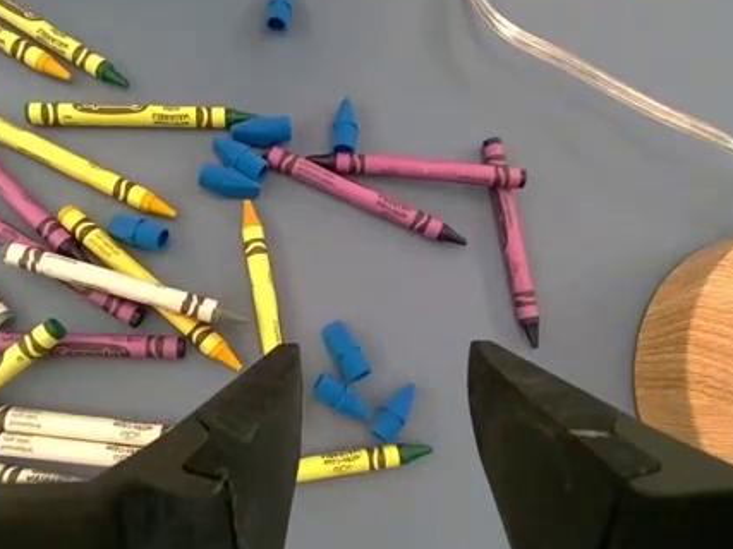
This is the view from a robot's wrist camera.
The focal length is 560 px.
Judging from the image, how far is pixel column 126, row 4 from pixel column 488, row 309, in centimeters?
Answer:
~20.4 cm
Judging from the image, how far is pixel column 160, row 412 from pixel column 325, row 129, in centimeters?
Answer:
~13.4 cm
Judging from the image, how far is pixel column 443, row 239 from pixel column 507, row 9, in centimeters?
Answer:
~12.3 cm
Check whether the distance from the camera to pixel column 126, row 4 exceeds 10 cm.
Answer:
yes
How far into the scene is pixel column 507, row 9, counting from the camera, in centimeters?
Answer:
~27.4 cm
